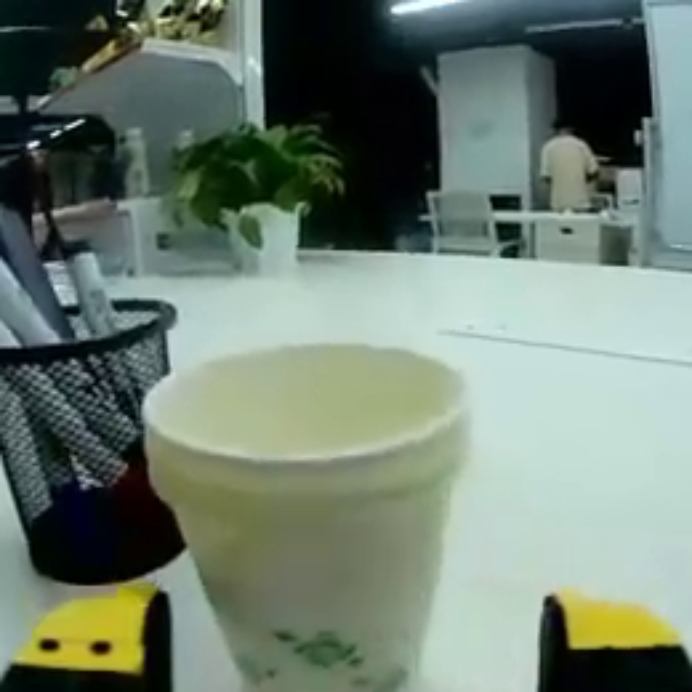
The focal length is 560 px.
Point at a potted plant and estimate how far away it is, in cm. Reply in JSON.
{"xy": [251, 182], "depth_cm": 99.9}
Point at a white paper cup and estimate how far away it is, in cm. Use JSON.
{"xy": [304, 464], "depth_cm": 9.2}
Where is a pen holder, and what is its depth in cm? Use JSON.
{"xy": [67, 397], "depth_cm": 17.3}
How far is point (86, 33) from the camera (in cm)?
102.8
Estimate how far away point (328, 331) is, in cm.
59.6
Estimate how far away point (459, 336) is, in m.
0.552
